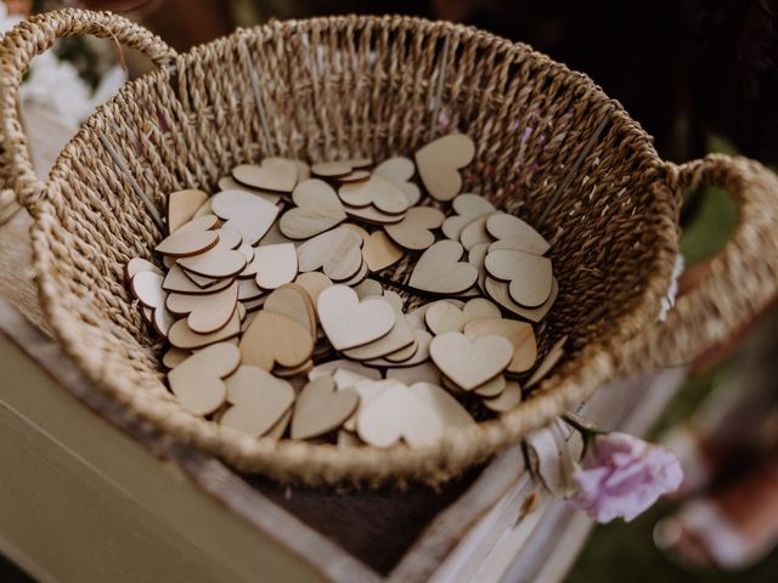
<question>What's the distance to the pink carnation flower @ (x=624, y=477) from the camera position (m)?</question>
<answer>around 0.503 meters</answer>
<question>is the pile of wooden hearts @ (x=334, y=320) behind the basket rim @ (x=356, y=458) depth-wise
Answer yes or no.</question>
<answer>yes</answer>
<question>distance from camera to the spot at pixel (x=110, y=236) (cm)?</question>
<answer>around 56.8 centimeters</answer>
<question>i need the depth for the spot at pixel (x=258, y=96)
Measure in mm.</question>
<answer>around 636 millimeters</answer>
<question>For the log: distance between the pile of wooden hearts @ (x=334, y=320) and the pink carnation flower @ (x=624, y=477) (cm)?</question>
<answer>around 16.8 centimeters</answer>
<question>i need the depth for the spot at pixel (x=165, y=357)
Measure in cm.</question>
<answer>around 55.2 centimeters</answer>
